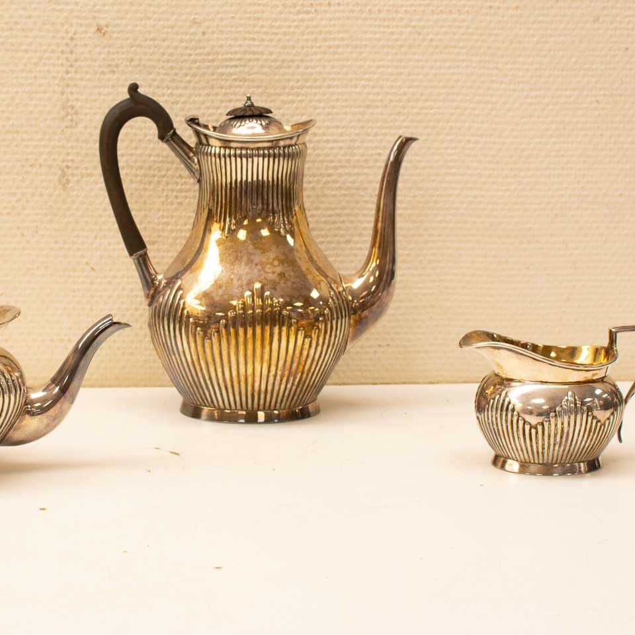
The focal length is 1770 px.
Quick check: how far is the teapot spout at (379, 253) from the teapot at (251, 268)?
Answer: I'd say 0.11m.
Any idea how far the point at (224, 371) is from the point at (512, 113)?
Answer: Best guess: 0.31m.
quick q: the teapot at (251, 268) under 0.6m from the cam?
Answer: nope
